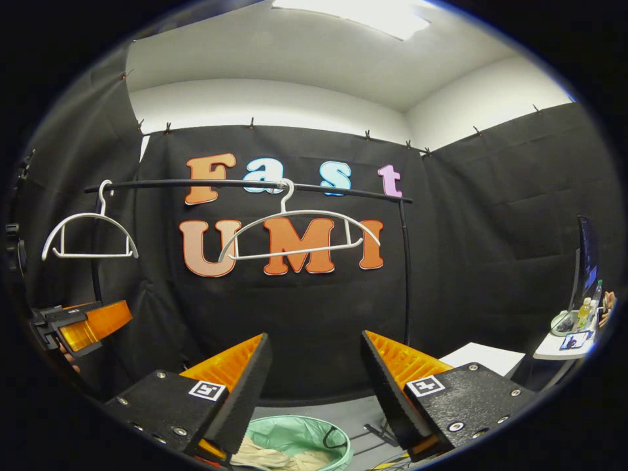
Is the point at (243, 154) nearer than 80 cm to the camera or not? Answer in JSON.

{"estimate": false}

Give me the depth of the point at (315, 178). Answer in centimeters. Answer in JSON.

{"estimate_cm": 120.4}

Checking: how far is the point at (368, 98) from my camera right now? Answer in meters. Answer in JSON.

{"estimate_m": 2.213}

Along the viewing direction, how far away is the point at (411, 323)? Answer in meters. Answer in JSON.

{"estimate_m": 1.242}

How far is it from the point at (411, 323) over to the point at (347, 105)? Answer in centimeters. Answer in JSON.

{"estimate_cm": 271.8}

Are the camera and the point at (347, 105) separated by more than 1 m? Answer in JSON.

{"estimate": true}

